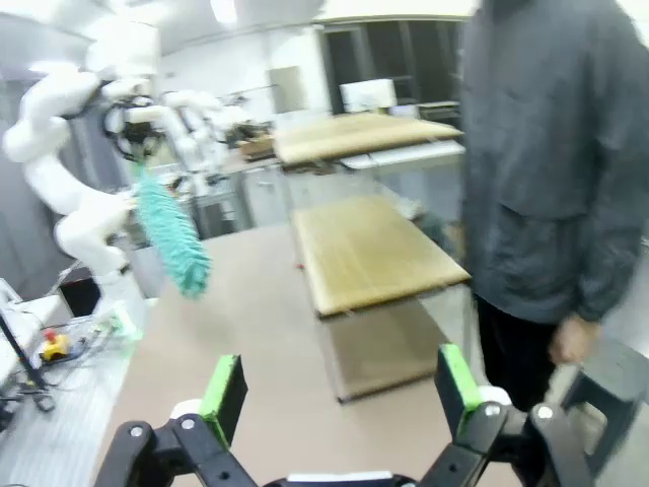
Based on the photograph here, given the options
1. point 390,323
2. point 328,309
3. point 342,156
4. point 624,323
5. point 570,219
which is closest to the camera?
point 342,156

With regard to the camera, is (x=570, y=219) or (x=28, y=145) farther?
(x=28, y=145)

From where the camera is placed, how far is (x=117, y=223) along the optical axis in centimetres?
94.9

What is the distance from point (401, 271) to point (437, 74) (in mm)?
8053

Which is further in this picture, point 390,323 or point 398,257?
point 390,323

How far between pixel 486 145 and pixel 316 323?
0.461 meters

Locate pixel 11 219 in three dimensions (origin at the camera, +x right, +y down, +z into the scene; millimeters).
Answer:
(-3525, -361, 2999)

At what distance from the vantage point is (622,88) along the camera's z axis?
0.337m

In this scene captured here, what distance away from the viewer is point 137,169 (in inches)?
29.11

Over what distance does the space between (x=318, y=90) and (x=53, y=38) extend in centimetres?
485.6

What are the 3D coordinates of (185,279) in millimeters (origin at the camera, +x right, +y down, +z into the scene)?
(-241, 48, 597)

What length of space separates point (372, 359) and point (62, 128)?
101.3 centimetres

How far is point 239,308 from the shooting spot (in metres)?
0.777

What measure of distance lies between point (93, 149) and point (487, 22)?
5.418m

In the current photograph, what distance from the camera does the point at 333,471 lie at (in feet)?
1.301

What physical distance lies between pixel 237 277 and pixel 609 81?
0.886 meters

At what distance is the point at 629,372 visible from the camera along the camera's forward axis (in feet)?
2.604

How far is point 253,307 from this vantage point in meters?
0.773

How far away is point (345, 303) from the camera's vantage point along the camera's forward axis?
0.440m

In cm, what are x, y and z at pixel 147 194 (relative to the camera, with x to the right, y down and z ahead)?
(-36.3, -11.7, 68.0)

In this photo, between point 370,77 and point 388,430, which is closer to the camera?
point 388,430

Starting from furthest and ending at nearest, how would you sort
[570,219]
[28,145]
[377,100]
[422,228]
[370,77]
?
[370,77], [377,100], [422,228], [28,145], [570,219]

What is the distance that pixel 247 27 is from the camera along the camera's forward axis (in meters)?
5.413
